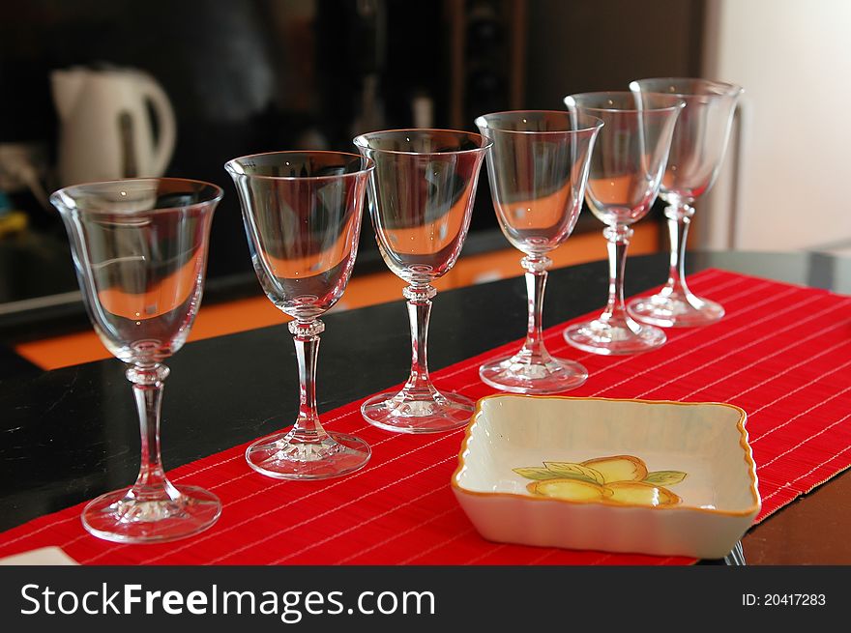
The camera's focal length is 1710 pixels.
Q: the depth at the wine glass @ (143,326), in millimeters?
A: 936 millimeters
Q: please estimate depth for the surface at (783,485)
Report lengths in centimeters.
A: 101.6 centimeters
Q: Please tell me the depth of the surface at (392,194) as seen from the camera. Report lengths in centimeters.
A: 106.5 centimeters
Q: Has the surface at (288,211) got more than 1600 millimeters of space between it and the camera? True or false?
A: False
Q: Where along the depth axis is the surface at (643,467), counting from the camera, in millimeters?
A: 1012 millimeters
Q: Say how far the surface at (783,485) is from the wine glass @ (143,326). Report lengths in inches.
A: 15.3 inches
